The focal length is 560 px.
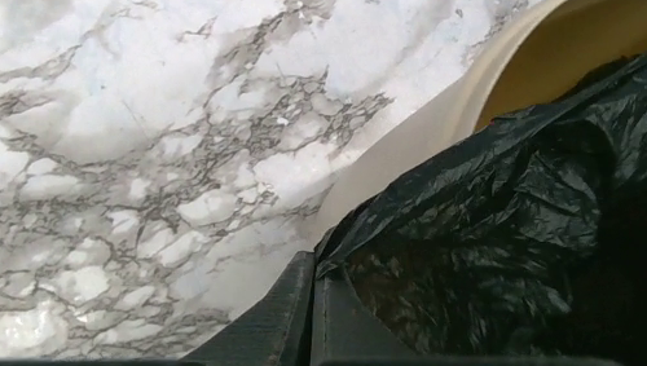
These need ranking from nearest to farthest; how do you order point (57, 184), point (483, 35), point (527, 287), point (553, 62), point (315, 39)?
1. point (527, 287)
2. point (553, 62)
3. point (57, 184)
4. point (315, 39)
5. point (483, 35)

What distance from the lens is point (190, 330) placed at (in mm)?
377

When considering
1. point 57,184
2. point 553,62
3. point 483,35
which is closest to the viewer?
point 553,62

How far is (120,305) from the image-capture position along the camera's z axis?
368mm

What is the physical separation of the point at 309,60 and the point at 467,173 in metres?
0.303

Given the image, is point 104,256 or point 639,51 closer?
point 639,51

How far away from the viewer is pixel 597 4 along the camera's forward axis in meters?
0.215

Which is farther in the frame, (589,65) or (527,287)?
(589,65)

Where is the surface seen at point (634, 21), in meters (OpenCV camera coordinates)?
(0.132, -0.069, 0.232)

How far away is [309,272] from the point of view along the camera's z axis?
0.124 m

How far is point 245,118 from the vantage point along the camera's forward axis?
1.347 feet

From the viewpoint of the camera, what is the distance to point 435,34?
1.526 ft

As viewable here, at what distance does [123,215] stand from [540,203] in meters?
0.294

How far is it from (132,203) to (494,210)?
284 millimetres

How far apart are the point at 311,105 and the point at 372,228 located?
29.9 centimetres

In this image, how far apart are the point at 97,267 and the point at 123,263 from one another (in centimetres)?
1.6

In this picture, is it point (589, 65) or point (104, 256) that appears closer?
point (589, 65)

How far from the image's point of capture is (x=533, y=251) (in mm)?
160

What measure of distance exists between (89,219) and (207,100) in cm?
11.4

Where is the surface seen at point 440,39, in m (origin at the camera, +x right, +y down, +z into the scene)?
(0.098, -0.120, 0.466)

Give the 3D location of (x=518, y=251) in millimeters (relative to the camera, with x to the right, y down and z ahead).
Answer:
(57, 20, 160)

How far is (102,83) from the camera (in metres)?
0.388

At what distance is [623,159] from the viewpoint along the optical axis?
0.159 m
